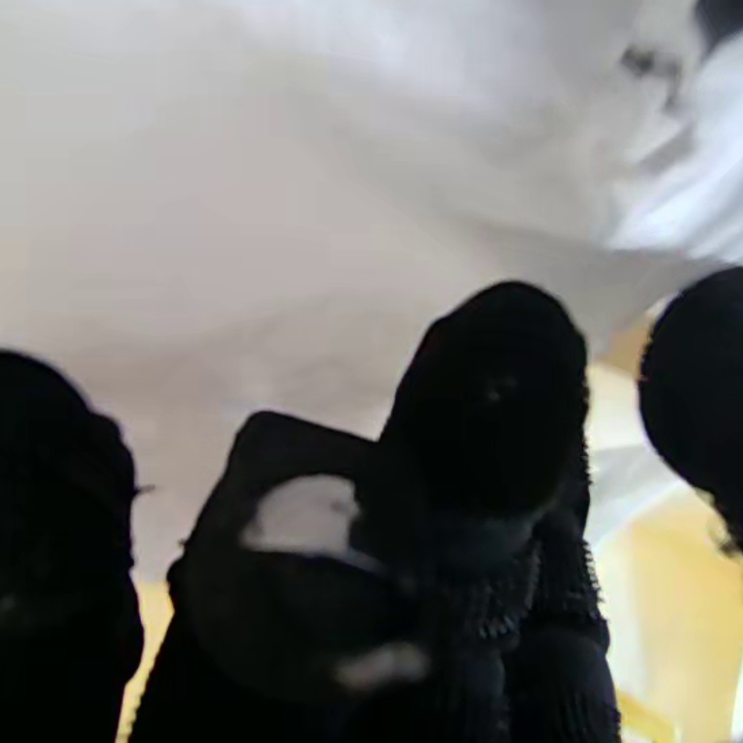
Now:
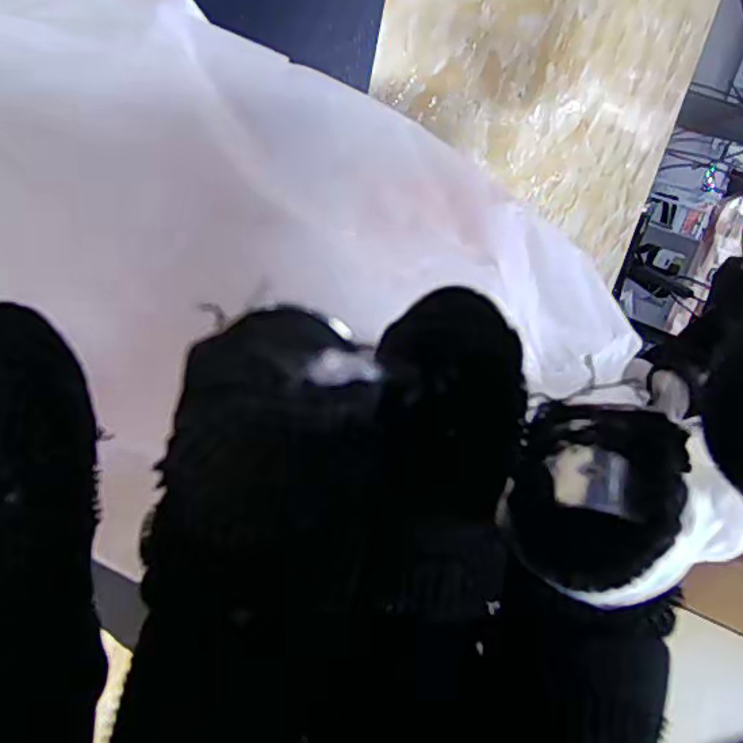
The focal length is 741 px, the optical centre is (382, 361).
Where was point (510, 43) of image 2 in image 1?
out of view
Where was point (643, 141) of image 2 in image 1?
out of view
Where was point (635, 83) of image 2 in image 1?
out of view
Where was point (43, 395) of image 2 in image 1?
on the gripper
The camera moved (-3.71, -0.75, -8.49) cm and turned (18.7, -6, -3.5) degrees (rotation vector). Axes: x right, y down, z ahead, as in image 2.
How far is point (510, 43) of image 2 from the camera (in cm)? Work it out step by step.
Match in image 1: out of view, so can't triangulate
Depth ≈ 44.2 cm
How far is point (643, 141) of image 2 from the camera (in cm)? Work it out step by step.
Match in image 1: out of view, so can't triangulate
Depth ≈ 77.1 cm
